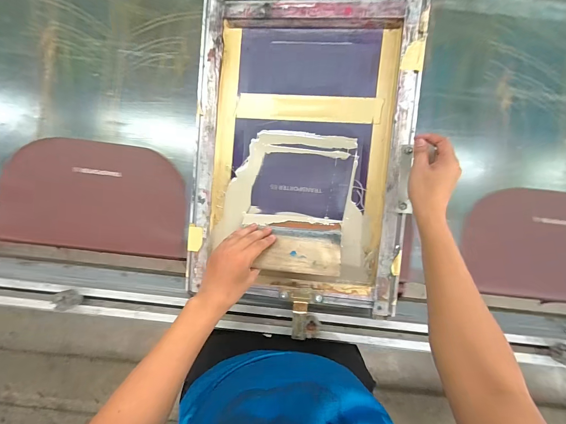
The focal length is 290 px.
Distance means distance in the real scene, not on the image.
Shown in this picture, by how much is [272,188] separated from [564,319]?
26.38 inches

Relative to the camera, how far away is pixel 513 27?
625 millimetres

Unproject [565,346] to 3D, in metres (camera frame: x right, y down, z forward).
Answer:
(0.528, 0.252, 0.546)

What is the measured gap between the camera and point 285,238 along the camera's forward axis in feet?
1.673

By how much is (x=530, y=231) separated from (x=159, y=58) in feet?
3.231

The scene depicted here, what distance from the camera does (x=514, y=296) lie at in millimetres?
840

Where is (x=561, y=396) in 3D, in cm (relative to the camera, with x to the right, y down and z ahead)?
(119.3, 79.5, 124.1)

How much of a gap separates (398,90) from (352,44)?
12.3cm

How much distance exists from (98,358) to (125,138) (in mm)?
1209

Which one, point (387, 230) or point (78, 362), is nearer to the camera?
point (387, 230)

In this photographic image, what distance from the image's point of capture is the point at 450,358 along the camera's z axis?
14.08 inches

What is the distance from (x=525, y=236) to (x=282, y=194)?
68.9 cm

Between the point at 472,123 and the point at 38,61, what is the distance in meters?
0.899

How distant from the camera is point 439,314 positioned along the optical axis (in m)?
0.388

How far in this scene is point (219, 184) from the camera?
57.7 centimetres

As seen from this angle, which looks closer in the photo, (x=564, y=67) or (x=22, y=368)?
(x=564, y=67)

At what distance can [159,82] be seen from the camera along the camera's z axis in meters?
0.610

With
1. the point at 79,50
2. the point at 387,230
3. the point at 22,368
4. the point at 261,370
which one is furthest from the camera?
the point at 22,368

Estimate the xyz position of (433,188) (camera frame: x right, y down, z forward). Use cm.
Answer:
(21.9, -3.3, 42.9)

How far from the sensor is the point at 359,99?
0.536 meters

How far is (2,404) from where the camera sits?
1209mm

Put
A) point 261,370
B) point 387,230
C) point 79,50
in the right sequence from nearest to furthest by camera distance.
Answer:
point 261,370 → point 387,230 → point 79,50

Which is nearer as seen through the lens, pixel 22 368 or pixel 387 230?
pixel 387 230
